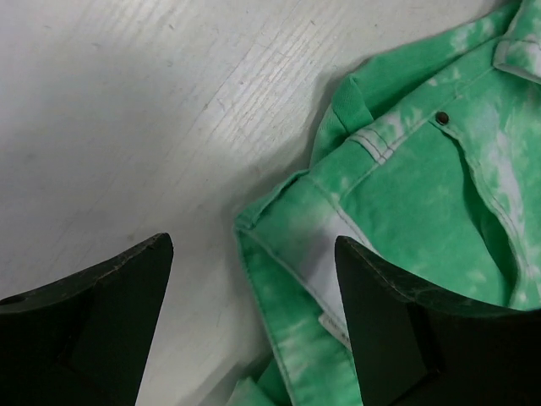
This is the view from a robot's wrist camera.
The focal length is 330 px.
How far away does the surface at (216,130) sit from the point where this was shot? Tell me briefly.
Close to 15.6 cm.
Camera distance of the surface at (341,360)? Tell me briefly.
Depth: 18.4 cm.
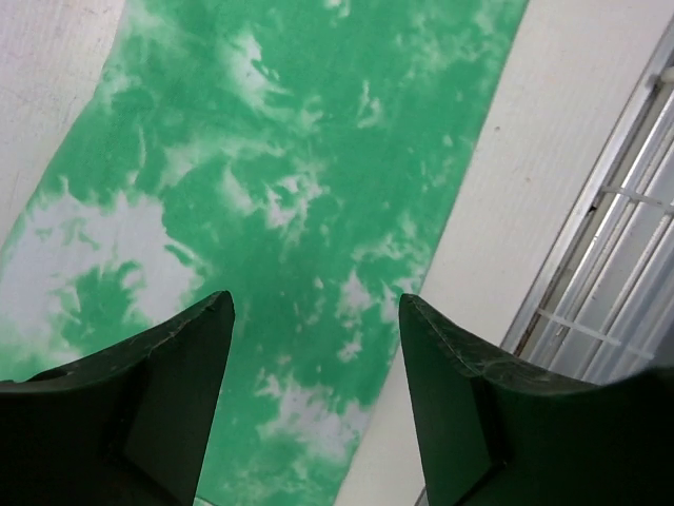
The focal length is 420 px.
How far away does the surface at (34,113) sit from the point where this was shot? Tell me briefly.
Close to 21.3 cm.
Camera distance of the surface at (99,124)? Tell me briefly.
Depth: 20.6 cm.
